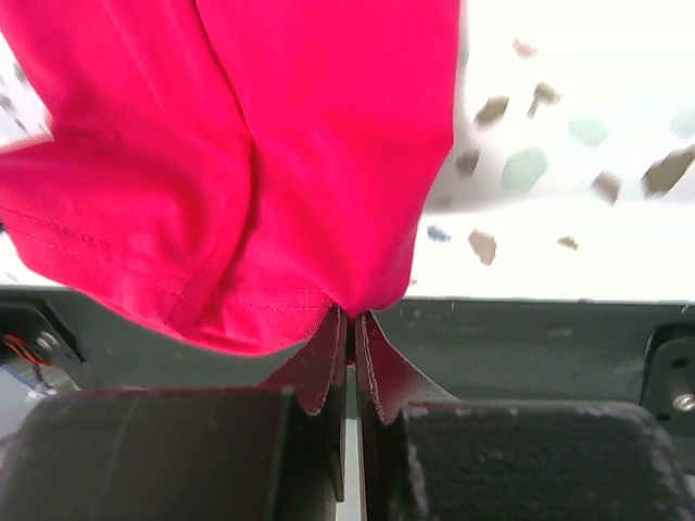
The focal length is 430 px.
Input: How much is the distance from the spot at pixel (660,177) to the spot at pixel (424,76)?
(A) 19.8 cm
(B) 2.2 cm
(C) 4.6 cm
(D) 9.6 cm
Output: D
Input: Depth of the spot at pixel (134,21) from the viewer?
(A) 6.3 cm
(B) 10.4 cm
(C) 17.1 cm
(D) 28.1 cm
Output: C
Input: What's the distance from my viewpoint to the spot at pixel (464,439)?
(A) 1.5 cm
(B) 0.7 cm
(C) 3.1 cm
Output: C
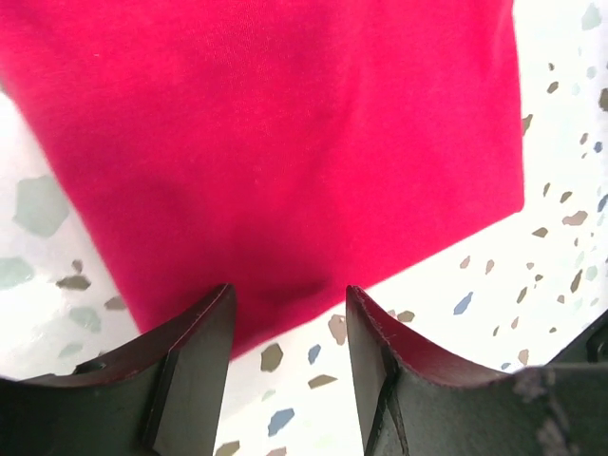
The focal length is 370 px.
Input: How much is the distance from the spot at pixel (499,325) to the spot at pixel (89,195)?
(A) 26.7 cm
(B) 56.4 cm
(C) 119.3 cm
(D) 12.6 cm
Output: A
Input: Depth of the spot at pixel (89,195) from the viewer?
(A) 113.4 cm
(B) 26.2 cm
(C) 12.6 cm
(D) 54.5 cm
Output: C
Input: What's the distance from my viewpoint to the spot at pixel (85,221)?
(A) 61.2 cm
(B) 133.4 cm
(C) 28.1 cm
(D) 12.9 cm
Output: D
